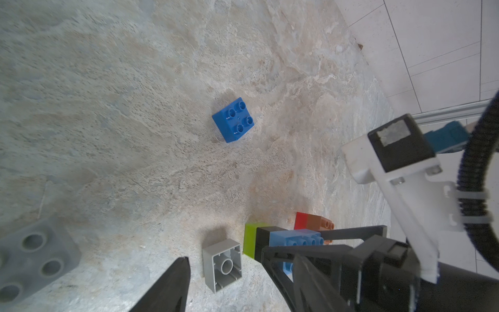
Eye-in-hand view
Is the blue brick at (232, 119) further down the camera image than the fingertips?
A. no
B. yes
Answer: A.
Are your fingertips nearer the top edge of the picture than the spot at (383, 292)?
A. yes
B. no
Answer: A.
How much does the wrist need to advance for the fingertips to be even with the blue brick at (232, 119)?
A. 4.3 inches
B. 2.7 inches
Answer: A.
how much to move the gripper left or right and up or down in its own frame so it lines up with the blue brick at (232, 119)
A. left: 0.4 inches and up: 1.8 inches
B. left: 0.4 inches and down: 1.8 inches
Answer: A.
